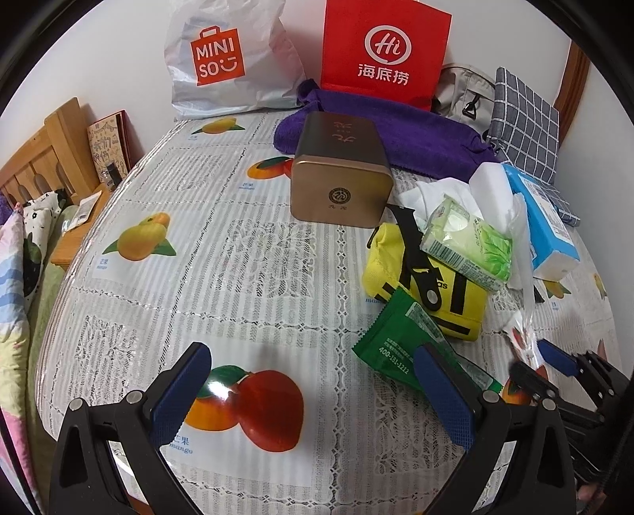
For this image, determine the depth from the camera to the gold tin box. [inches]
The camera is 6.7 inches from the gold tin box.
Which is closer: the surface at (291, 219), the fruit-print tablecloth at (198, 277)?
The fruit-print tablecloth at (198, 277).
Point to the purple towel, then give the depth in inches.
(416, 131), 14.3 inches
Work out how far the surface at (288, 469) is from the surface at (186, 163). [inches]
I'd say 13.4 inches.
